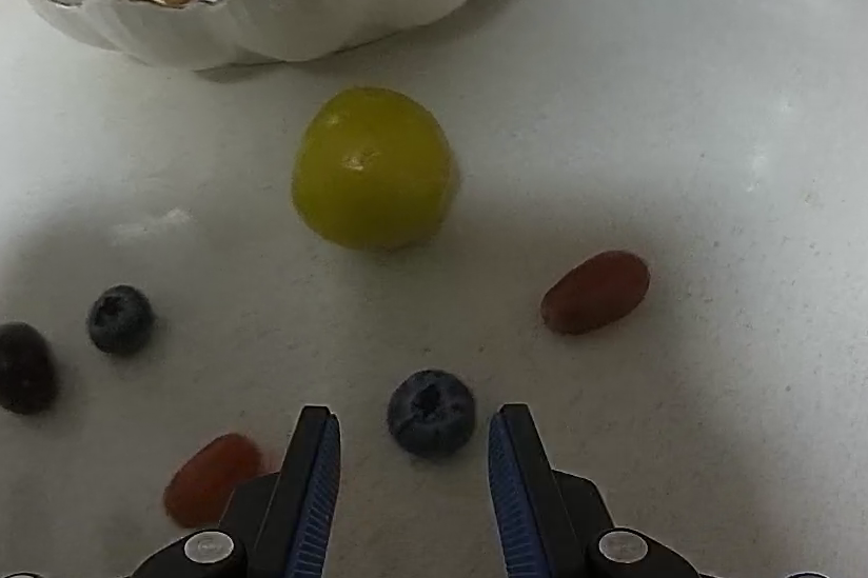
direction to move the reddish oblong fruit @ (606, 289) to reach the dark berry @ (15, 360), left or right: left
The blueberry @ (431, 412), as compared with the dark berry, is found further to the right in the image.
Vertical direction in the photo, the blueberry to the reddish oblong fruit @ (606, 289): up.
